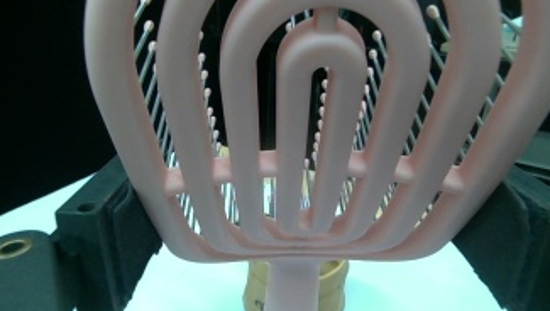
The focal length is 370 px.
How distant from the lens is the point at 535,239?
2.73 inches

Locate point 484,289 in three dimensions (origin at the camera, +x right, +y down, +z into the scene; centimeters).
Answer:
(19.3, 12.4, 33.8)

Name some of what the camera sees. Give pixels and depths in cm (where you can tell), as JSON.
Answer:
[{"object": "cup", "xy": [334, 288], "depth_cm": 26.9}, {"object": "hairbrush", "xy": [322, 110]}]

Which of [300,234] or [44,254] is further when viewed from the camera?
[300,234]

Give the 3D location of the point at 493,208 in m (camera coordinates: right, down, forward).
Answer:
(0.047, 0.012, 0.079)

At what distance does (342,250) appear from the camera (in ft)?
0.31

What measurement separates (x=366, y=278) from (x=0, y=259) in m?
0.34

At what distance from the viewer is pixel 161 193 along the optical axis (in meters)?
0.08

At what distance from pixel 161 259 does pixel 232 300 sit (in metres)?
0.10

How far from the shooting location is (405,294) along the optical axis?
1.100 ft

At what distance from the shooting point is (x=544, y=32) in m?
0.06

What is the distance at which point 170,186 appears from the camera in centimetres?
7.9

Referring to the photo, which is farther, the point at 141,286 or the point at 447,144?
the point at 141,286

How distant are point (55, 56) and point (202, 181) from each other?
3.816 ft

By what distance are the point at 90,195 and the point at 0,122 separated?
1152mm

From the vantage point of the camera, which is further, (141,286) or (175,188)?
(141,286)

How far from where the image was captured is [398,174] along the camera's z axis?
0.247ft

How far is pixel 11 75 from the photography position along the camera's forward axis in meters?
0.96
